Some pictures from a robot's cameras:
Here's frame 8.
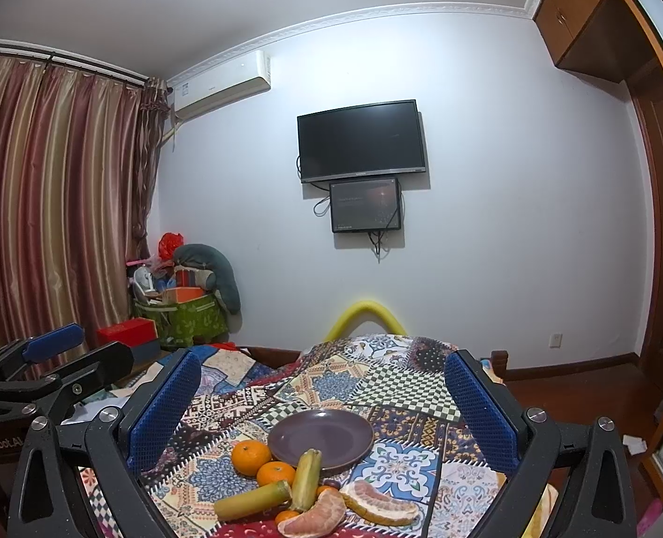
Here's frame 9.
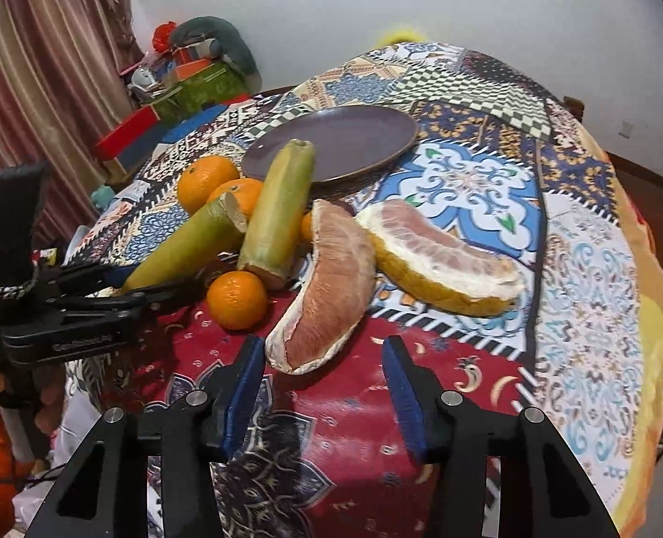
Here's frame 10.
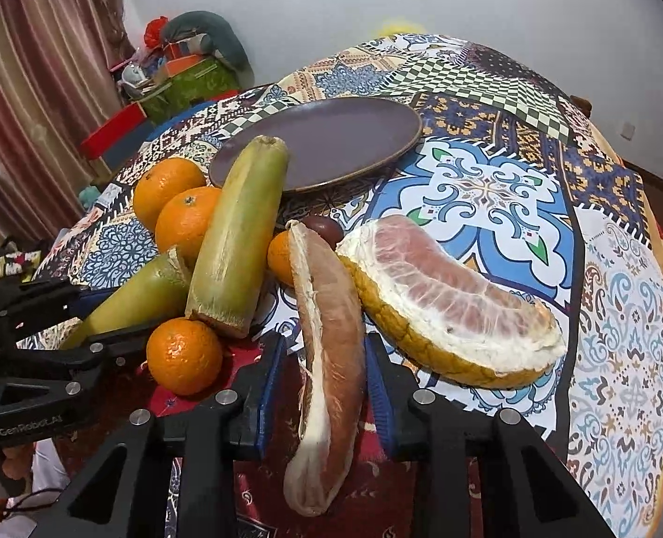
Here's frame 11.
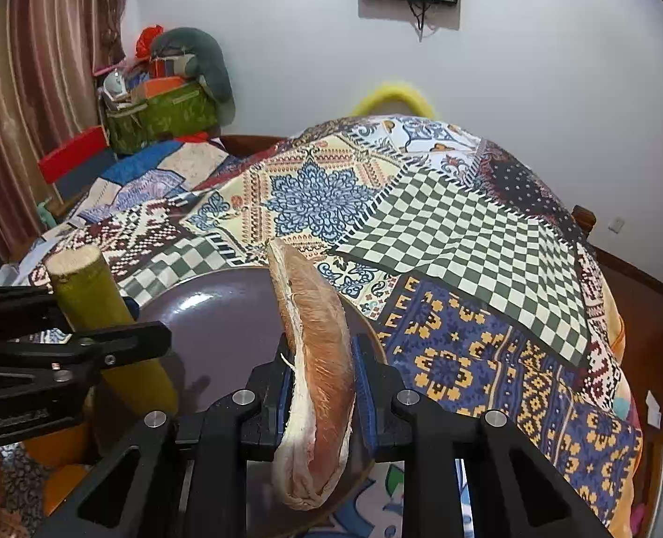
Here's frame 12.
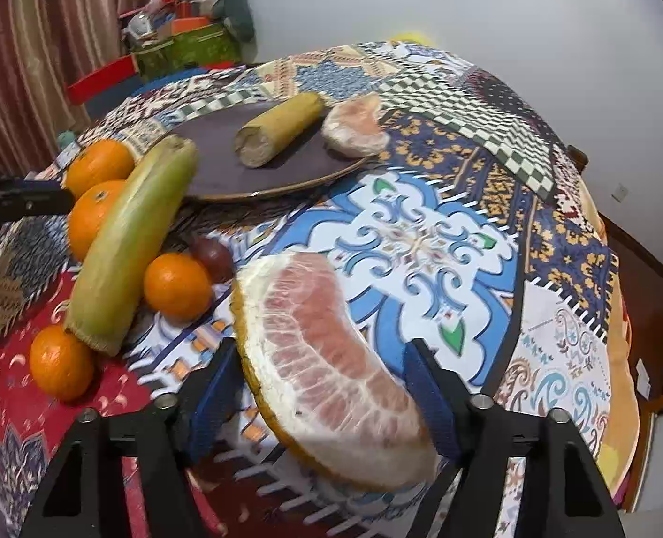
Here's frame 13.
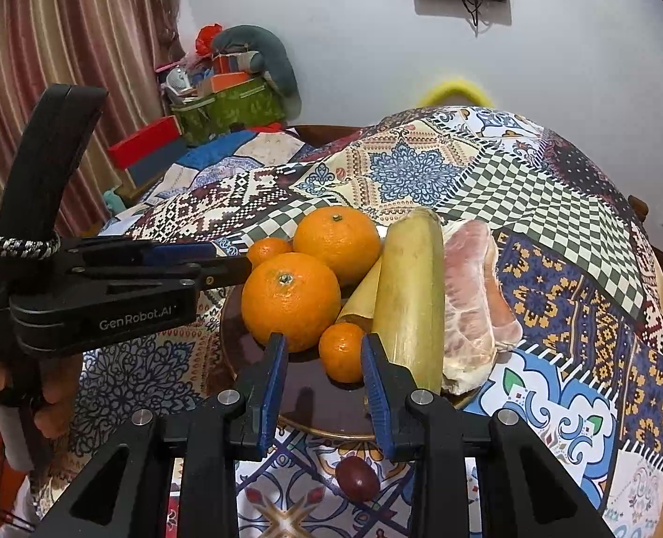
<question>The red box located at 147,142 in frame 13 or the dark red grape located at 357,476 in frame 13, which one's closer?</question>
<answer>The dark red grape is closer.</answer>
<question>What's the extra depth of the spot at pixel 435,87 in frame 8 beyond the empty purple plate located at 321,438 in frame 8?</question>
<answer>Looks like 94 centimeters.</answer>
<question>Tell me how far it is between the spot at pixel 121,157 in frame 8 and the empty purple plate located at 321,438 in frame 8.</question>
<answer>Estimated: 231 centimeters.</answer>
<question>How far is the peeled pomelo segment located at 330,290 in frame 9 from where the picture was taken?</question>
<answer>14 centimeters or so.</answer>
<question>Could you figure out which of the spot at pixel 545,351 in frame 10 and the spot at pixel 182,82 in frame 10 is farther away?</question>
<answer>The spot at pixel 182,82 in frame 10 is the farther one.</answer>
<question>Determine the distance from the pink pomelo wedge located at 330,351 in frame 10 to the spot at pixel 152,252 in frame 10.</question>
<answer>Roughly 19 centimeters in a straight line.</answer>
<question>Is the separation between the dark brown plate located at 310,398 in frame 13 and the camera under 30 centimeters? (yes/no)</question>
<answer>Yes</answer>
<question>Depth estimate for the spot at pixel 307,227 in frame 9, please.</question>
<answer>19 centimeters, roughly.</answer>
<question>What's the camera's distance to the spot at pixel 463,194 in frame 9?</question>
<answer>20 centimeters from the camera.</answer>
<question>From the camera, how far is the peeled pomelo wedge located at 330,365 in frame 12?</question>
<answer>I'd say 10 centimeters.</answer>
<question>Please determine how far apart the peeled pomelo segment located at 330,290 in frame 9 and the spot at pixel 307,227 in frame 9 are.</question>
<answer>The distance is about 6 centimeters.</answer>
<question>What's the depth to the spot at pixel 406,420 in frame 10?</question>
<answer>Estimated at 7 centimeters.</answer>
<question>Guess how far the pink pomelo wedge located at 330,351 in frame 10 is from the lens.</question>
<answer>Close to 9 centimeters.</answer>
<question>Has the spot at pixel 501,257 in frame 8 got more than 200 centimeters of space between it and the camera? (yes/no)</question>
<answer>No</answer>
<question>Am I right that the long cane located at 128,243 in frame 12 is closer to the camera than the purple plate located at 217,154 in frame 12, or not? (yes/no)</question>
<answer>Yes</answer>
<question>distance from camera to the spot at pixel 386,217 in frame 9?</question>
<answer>It's roughly 19 centimeters from the lens.</answer>
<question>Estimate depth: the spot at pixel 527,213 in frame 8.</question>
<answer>That's 137 centimeters.</answer>
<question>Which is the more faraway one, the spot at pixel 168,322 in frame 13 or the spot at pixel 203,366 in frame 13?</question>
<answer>That would be the spot at pixel 203,366 in frame 13.</answer>
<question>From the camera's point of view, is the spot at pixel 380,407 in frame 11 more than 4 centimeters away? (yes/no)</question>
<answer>Yes</answer>
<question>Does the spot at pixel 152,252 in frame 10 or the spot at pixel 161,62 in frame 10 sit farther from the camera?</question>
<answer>The spot at pixel 161,62 in frame 10 is the farther one.</answer>
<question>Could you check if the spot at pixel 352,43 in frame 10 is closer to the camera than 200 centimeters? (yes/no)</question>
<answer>Yes</answer>
